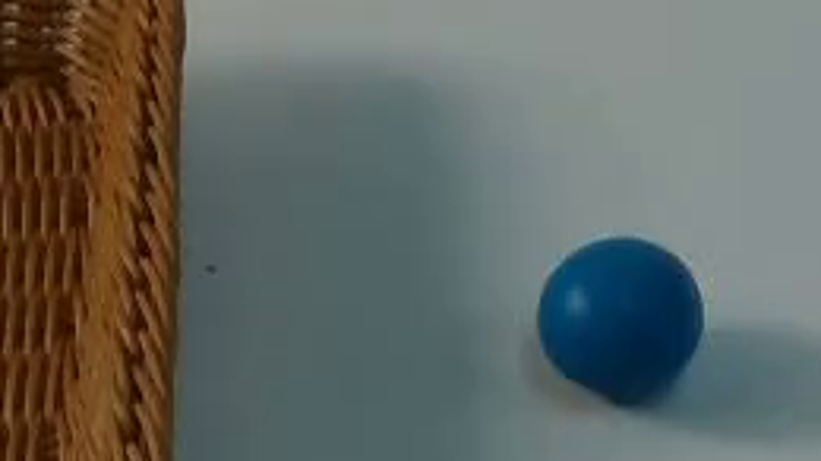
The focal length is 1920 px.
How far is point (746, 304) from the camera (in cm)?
54.5
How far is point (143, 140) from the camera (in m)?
0.50
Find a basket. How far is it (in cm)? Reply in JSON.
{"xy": [140, 276], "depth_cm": 46.6}
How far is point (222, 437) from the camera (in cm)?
51.8
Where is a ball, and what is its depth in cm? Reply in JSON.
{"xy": [617, 320], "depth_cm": 49.5}
